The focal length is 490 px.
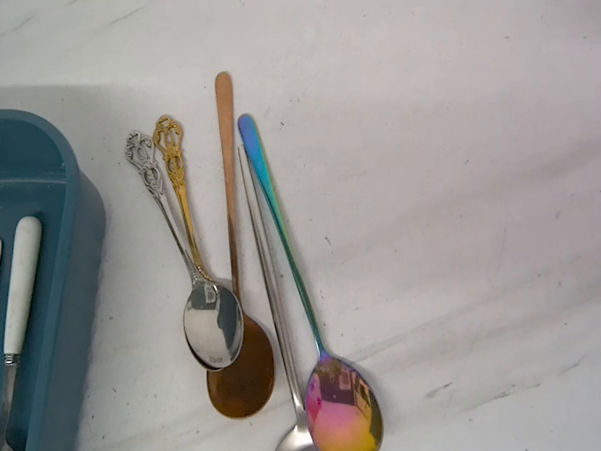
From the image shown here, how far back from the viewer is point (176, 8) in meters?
0.361

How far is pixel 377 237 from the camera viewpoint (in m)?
0.300

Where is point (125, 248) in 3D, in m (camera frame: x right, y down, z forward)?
(-0.115, 0.014, 0.311)

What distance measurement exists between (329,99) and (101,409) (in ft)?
0.761

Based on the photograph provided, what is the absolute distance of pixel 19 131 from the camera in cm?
27.7

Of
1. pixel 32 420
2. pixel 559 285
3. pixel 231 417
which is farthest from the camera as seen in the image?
pixel 559 285

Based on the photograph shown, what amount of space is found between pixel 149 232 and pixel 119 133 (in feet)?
0.242

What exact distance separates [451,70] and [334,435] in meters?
0.225

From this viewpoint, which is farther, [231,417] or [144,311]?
[144,311]

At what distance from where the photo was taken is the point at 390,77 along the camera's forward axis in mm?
330

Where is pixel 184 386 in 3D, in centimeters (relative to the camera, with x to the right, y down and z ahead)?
(-7.0, 8.9, 28.4)

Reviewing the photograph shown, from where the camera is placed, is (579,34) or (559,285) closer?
(559,285)

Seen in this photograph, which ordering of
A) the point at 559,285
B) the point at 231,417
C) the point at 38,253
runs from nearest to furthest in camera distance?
the point at 231,417 → the point at 559,285 → the point at 38,253

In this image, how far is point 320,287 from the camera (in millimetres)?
294

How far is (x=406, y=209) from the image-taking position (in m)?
0.304

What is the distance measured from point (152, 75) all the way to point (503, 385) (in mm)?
293

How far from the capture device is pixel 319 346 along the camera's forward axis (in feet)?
0.930

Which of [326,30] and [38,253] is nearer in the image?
[38,253]

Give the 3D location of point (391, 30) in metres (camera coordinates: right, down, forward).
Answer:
(0.061, -0.124, 0.340)

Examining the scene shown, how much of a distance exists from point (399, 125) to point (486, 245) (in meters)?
0.088

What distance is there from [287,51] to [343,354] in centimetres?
19.5

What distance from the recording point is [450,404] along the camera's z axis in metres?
0.272

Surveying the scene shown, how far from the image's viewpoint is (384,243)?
29.9 cm
